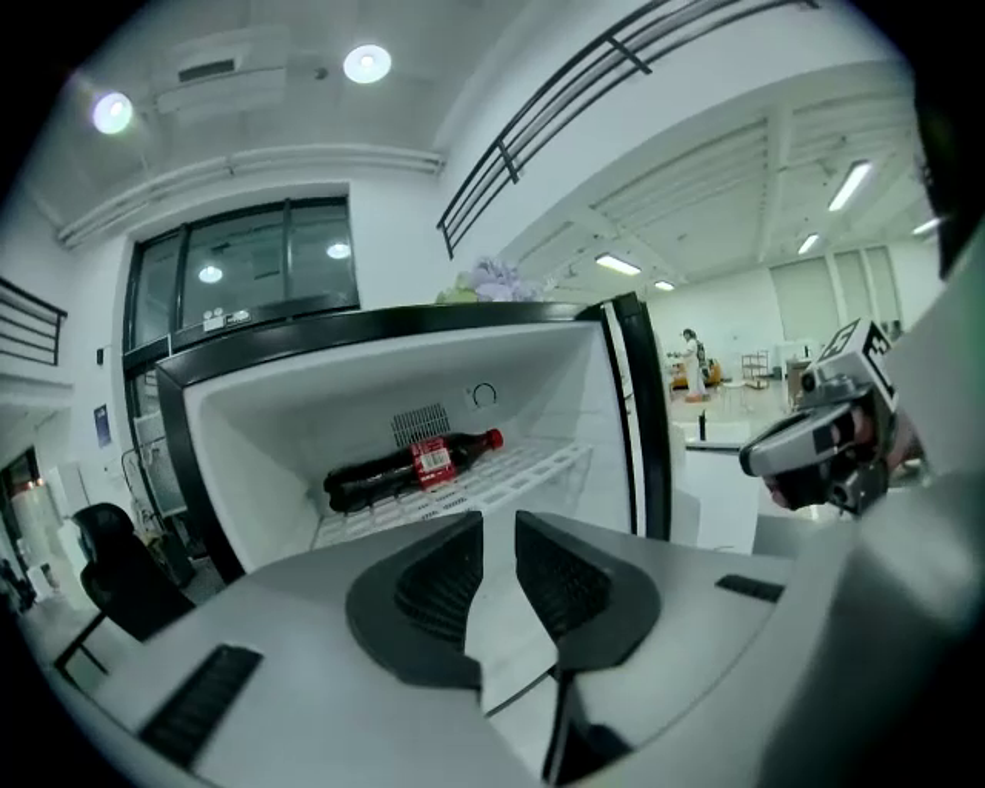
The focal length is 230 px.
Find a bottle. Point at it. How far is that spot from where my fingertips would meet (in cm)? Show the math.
Where the fingertips would meet: at (512, 503), depth: about 11.0 cm
Bottle: at (433, 460), depth: about 27.9 cm
Ahead = object depth - fingertip depth = 27.9 - 11.0 = 16.9 cm
Right of the fingertips: about -8.7 cm
Down from the fingertips: about 2.7 cm
Total distance = sqrt(ahead^2 + right^2 + down^2) = sqrt(16.9^2 + (-8.7)^2 + 2.7^2) = 19.2 cm
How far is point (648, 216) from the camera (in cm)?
195.1
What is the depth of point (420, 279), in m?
3.003
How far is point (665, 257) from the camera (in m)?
2.964
